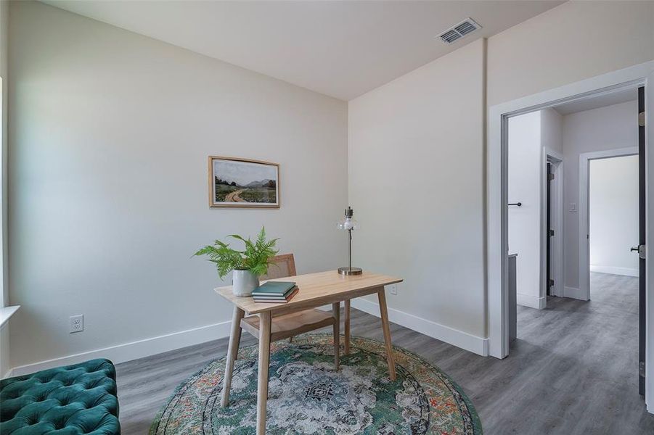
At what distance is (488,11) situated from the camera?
2180 millimetres

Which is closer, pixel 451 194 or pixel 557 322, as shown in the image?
pixel 451 194

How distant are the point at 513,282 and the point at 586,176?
2706mm

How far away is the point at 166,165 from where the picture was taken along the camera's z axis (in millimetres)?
2611

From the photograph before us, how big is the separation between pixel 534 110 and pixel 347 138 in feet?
7.18

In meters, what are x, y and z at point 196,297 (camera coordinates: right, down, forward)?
(-1.26, 0.77, 2.77)

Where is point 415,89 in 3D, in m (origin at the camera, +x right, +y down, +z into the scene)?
(0.95, -1.38, 3.10)

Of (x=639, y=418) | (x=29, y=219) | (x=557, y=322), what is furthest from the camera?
(x=557, y=322)

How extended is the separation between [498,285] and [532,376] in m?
0.70

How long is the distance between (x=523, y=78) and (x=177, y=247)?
10.9ft

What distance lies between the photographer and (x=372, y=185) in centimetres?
367

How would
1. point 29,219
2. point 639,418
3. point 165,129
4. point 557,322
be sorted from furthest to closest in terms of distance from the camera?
1. point 557,322
2. point 165,129
3. point 29,219
4. point 639,418

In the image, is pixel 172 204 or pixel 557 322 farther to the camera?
pixel 557 322

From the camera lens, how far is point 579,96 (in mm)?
2080

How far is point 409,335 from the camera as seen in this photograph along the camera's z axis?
2.96 m

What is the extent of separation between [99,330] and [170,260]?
0.73 m

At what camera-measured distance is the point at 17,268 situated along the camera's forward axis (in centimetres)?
205

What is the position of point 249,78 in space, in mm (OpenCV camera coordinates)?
(-831, -1487, 3084)

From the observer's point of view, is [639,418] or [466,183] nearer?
[639,418]

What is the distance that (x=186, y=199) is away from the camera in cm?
271

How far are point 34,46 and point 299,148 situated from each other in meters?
2.31

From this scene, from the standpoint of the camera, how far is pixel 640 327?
77.2 inches

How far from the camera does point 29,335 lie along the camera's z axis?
209cm
